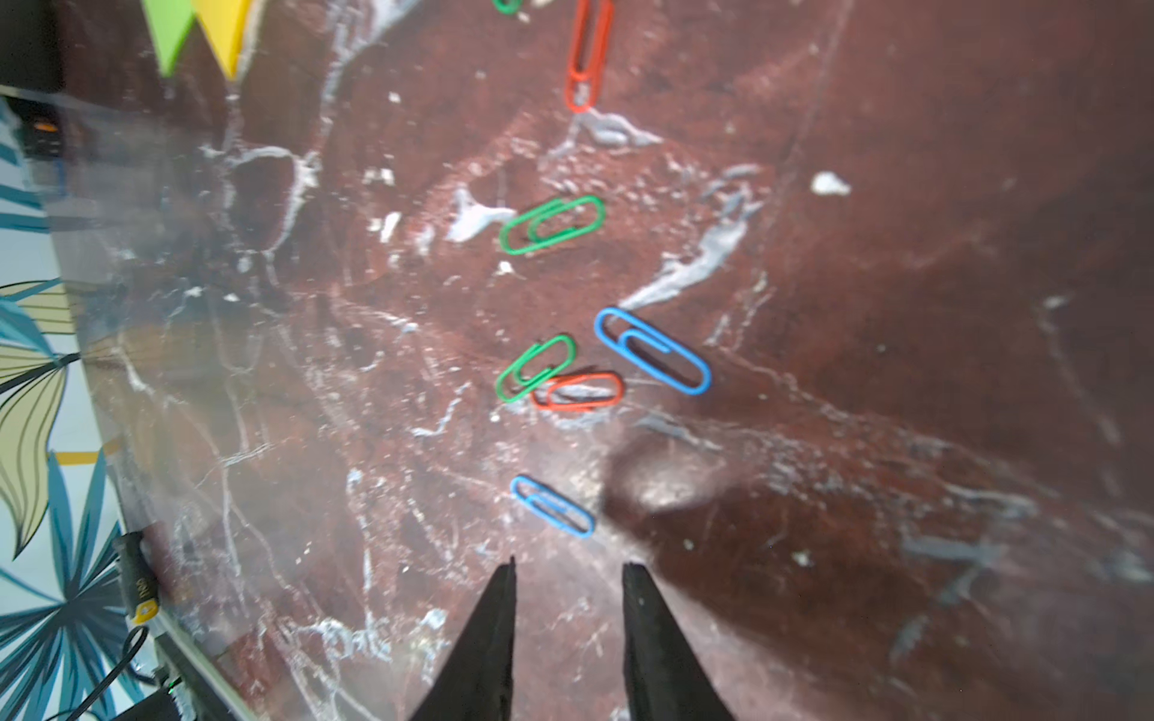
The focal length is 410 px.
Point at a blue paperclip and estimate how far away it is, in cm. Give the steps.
Pixel: (552, 506)
Edge pixels: (512, 479), (593, 534)
Size in pixels = sqrt((593 - 512)^2 + (534 - 479)^2) = 98 px
Actual size: about 2.9 cm
Distance from the camera = focal length * actual size / size in pixels = 410 * 2.9 / 98 = 12.1 cm
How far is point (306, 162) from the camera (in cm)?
15.7
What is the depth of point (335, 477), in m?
0.185
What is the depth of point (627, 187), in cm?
9.0
